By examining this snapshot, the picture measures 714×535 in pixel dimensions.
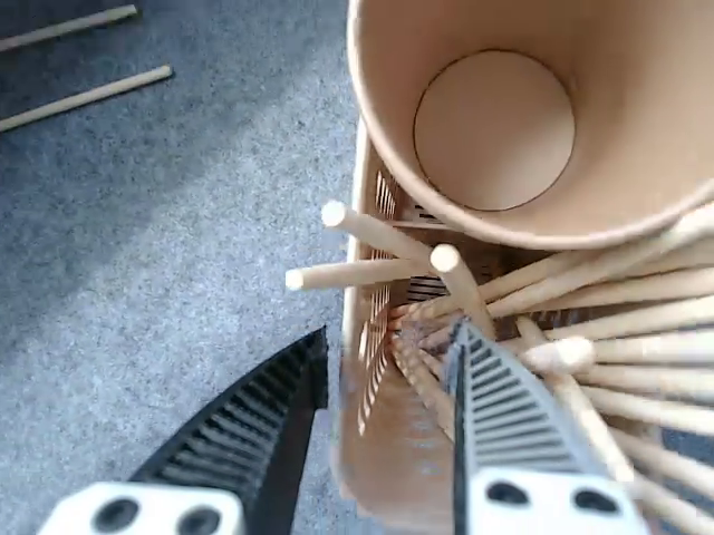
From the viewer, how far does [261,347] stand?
28.3cm

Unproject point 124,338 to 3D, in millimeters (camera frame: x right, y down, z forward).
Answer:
(-135, 41, 293)

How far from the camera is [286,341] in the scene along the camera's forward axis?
0.922 feet

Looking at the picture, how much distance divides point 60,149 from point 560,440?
311 mm

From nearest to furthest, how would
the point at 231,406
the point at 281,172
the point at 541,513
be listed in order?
the point at 541,513, the point at 231,406, the point at 281,172

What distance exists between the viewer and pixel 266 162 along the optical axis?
28.0 centimetres

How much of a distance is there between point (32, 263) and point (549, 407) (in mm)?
308

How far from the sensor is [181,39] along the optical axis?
284 millimetres

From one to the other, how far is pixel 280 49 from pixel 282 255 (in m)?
0.11

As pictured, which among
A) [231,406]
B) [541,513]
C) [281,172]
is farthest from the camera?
[281,172]

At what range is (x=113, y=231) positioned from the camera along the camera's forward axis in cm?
29.3

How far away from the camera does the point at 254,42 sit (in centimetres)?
27.9

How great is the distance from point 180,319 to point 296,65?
0.513ft

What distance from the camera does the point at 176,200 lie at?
0.944 feet

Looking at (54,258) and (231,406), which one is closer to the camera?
(231,406)

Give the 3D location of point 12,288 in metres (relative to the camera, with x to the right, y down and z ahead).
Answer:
(-0.206, 0.013, 0.302)

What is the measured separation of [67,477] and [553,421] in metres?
0.31

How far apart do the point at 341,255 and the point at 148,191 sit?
11.8 centimetres

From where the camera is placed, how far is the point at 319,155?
27.7 cm

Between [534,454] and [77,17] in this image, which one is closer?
[534,454]

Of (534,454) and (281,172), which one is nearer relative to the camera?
(534,454)

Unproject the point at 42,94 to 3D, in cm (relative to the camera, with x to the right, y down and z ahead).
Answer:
(-18.4, -10.2, 29.6)

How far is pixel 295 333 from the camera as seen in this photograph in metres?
0.28
